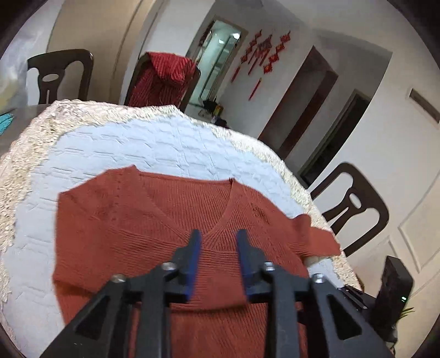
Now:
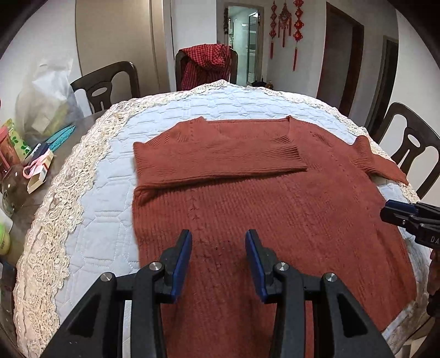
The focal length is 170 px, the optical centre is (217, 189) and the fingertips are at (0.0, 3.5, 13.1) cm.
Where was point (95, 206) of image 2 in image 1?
[17, 276]
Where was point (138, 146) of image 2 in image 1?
[60, 201]
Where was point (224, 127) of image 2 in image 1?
[156, 187]
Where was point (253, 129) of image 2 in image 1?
[189, 195]
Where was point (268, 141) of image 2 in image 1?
[201, 225]
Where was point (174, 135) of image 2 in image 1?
[98, 192]
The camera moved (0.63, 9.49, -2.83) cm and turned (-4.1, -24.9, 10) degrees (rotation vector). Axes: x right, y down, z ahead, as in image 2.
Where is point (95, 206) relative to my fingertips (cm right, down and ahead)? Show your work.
Same point in image 1: (17, 276)
Lens distortion: too large to triangulate
Depth ≈ 17.4 cm
Right of the camera ≈ -15.5 cm
Down from the camera ≈ 2.2 cm
From the fingertips = (right, down, depth) - fingertips = (-15.5, 2.2, 17.4) - (0.0, 3.5, 13.1) = (-15.5, -1.3, 4.3) cm
Between the fingers? no
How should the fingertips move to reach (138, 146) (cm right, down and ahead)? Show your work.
Same point in image 1: (60, 201)
Lens distortion: too large to triangulate
Depth ≈ 22.1 cm
Right of the camera ≈ -11.4 cm
Down from the camera ≈ -6.2 cm
From the fingertips = (right, down, depth) - fingertips = (-11.4, -6.2, 22.1) - (0.0, 3.5, 13.1) = (-11.4, -9.7, 9.0) cm
Between the fingers? no
